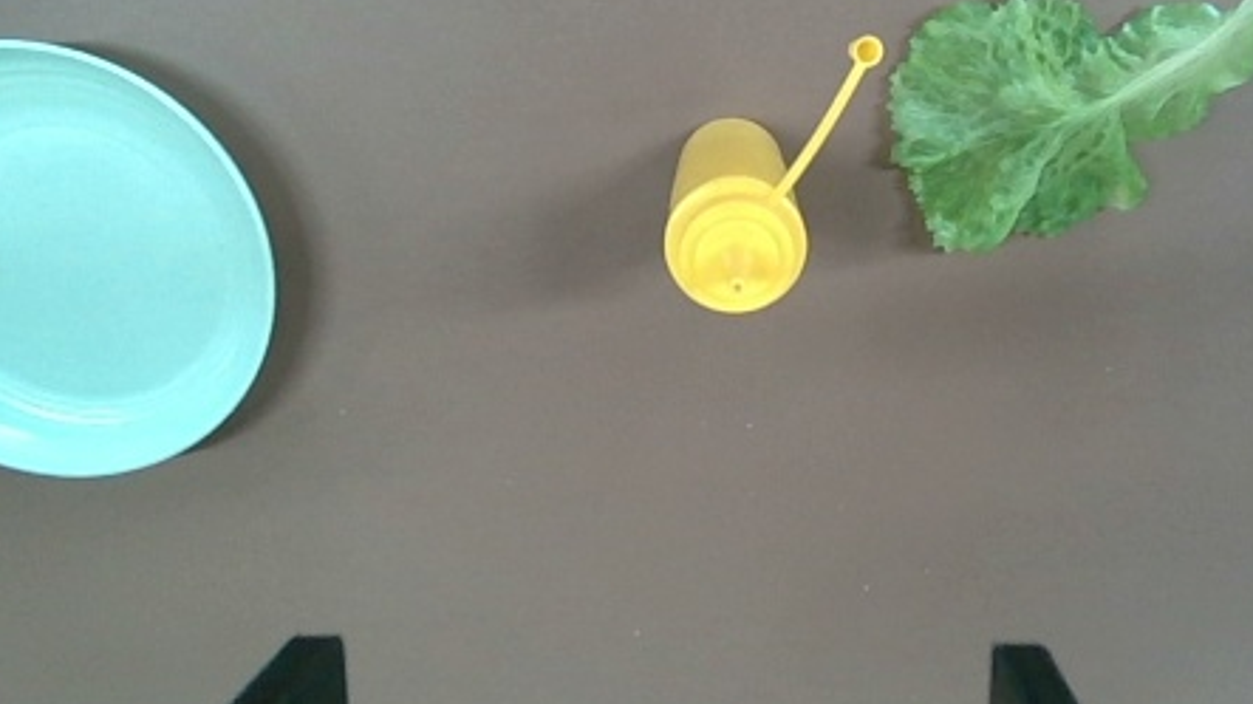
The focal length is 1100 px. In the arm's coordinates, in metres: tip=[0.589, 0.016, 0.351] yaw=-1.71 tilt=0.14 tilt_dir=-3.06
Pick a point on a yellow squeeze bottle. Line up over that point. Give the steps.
Yellow squeeze bottle: at (733, 244)
Spot straight below the gripper: (693, 300)
Offset right in the image ≈ 0.014 m
Offset up in the image ≈ 0.018 m
Image right, in the arm's axes = (cos(yaw), sin(yaw)) = (cos(-1.71), sin(-1.71)) = (-0.139, -0.990)
Image up, in the arm's axes = (-sin(yaw), cos(yaw)) = (0.990, -0.139)
Move = offset right · image right + offset up · image up = 0.014 · (-0.139, -0.990) + 0.018 · (0.990, -0.139) = (0.016, -0.016) m
Goal = tip + move = (0.589, 0.016) + (0.016, -0.016) = (0.605, 0.000) m
Distance to move = √(0.016² + (-0.016)²) = 0.023 m
Lined up before moving (within 0.02 m)? 0.023 ≥ 0.02, so no
